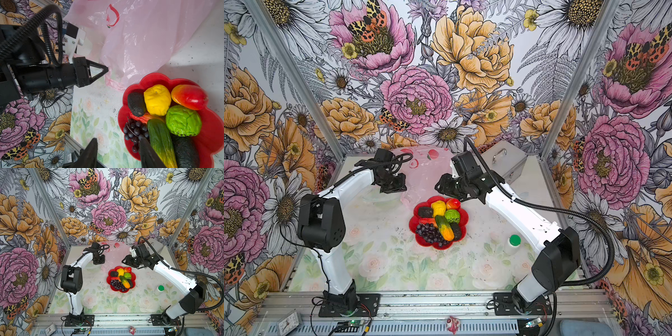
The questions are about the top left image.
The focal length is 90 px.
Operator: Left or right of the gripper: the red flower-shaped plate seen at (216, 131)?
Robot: right
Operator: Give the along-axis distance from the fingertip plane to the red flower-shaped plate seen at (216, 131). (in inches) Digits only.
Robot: 2.7
